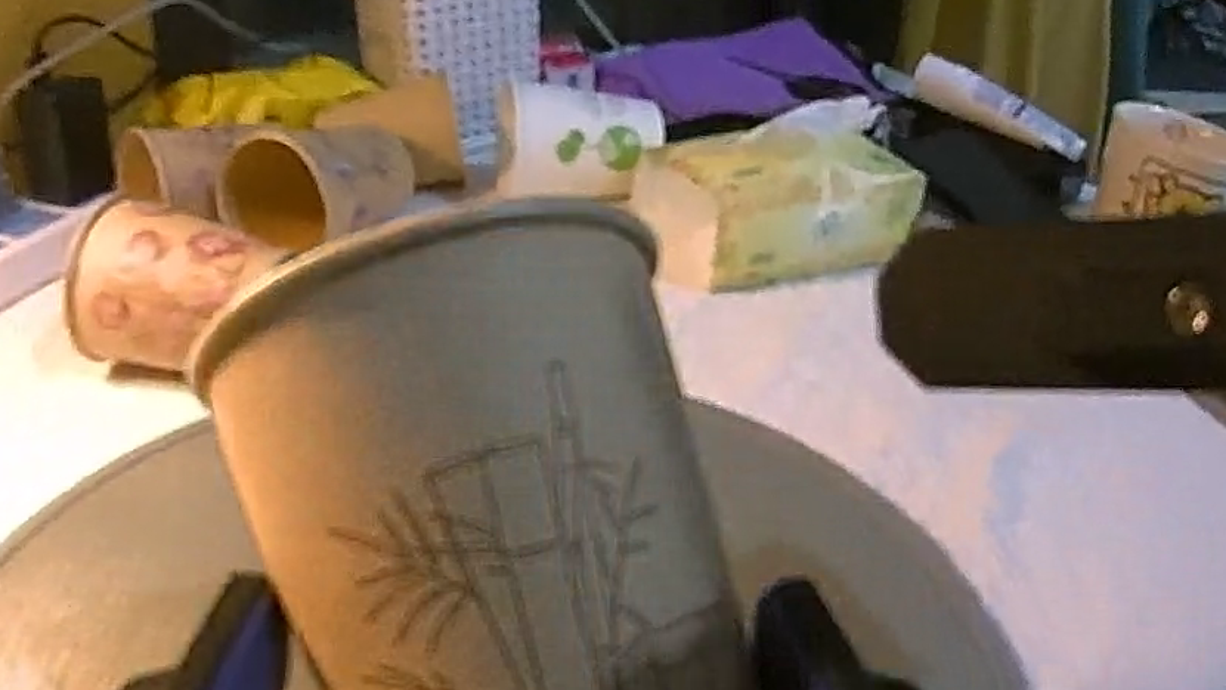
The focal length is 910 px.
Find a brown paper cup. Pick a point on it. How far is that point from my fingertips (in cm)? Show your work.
Where the fingertips would meet: at (515, 604), depth ≈ 13.1 cm
Brown paper cup: at (449, 410), depth ≈ 10.1 cm
Ahead = object depth - fingertip depth = 10.1 - 13.1 = -3.0 cm
Right of the fingertips ≈ -0.7 cm
Down from the fingertips ≈ -3.0 cm
Total distance = √(ahead² + right² + down²) = √((-3.0)² + (-0.7)² + (-3.0)²) = 4.3 cm
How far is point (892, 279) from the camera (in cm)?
10.4
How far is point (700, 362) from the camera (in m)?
0.35
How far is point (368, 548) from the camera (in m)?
0.10
